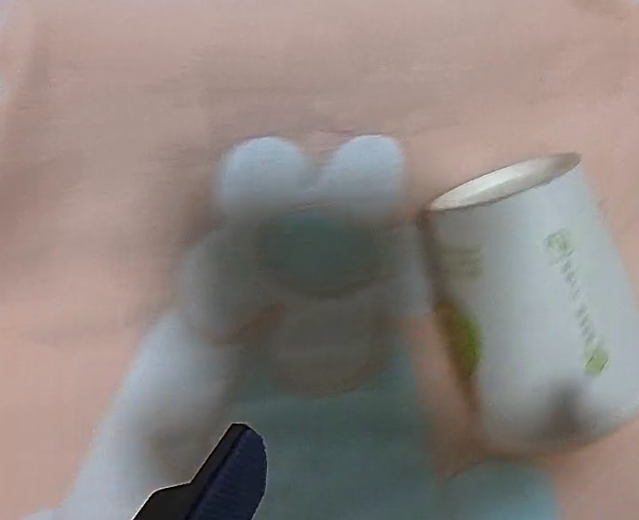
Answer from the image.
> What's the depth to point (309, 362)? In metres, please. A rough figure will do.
0.21
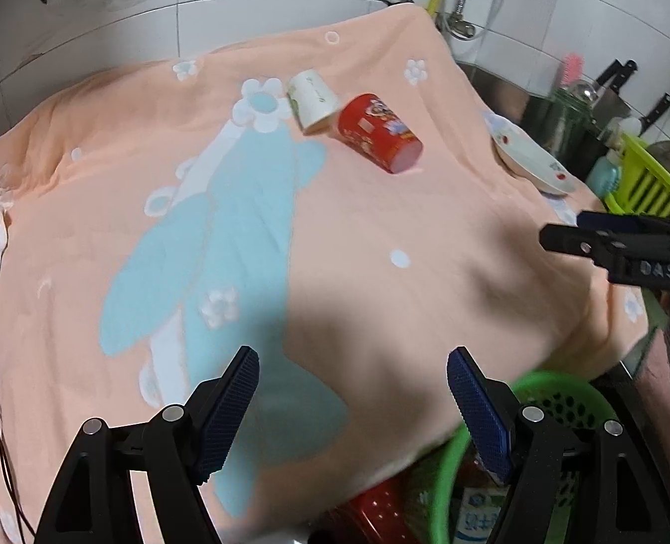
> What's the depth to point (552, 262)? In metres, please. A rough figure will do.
0.30
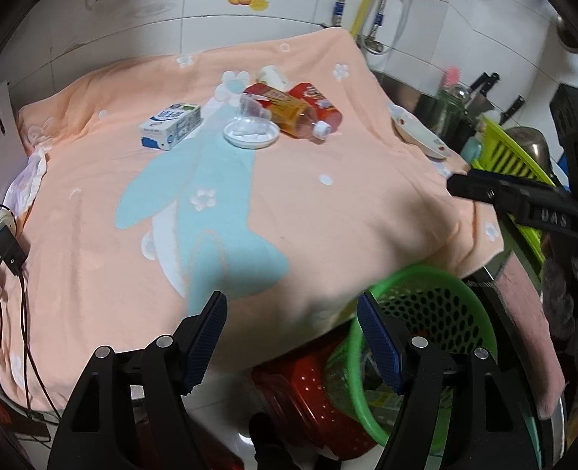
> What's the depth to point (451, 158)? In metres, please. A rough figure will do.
0.48
